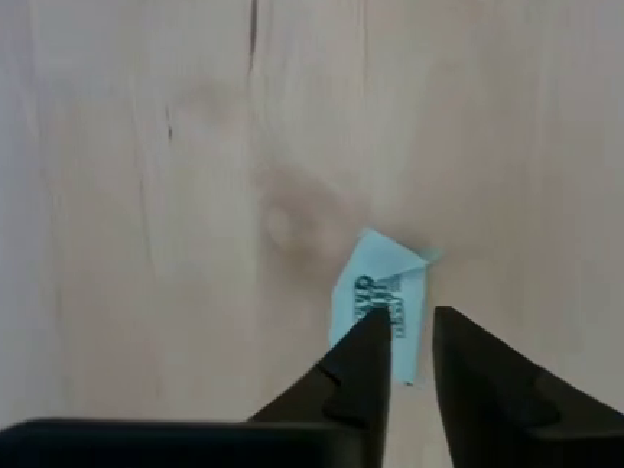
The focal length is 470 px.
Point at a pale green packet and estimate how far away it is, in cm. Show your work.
Location: (383, 278)
Endpoints: (333, 296), (422, 312)
Apparent span = √((422 - 333)² + (312 - 296)²) = 90 px
Real span ≈ 3.6 cm
Distance = focal length × real span / apparent span = 470 × 3.6 / 90 = 18.8 cm
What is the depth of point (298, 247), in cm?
18.7
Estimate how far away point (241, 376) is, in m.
0.196
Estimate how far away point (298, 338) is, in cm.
19.1
